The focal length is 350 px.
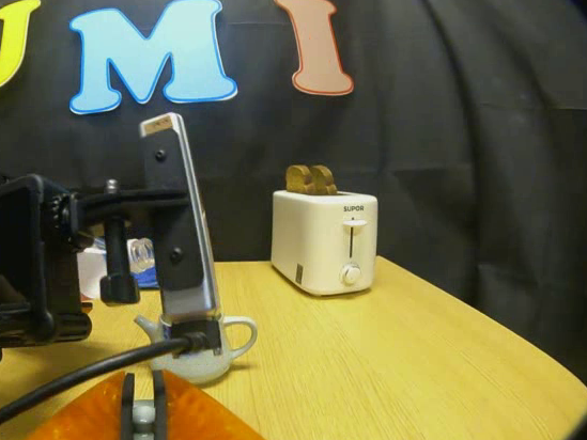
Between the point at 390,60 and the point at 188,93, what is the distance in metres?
0.54

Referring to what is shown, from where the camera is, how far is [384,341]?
38.1cm

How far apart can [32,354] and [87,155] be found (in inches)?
19.22

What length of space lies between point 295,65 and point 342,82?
0.12m

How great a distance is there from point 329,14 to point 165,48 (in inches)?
17.04

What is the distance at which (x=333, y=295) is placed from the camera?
53.5 centimetres

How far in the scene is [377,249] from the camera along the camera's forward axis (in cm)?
80.9

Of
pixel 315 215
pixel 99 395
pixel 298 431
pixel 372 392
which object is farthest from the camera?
pixel 315 215

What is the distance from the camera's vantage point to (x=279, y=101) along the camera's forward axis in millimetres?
703

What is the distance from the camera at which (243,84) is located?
67.5 centimetres

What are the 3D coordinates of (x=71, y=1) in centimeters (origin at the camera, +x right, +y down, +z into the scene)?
(-44.0, -61.5, 53.4)

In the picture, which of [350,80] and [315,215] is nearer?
[315,215]

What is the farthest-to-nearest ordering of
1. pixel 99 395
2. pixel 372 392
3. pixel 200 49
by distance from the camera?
pixel 200 49 → pixel 372 392 → pixel 99 395

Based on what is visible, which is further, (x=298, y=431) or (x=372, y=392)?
(x=372, y=392)

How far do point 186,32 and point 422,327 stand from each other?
751mm

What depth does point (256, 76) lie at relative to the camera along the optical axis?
2.238ft

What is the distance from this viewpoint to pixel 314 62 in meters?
0.72

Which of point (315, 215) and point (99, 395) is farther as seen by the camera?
point (315, 215)

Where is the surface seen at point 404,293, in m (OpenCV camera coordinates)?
(0.199, 0.130, 0.553)

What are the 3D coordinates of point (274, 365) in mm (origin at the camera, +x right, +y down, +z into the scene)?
(-7, 162, 319)

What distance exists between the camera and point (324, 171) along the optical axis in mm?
591

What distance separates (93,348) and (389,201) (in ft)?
2.30

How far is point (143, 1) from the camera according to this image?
59.1 centimetres
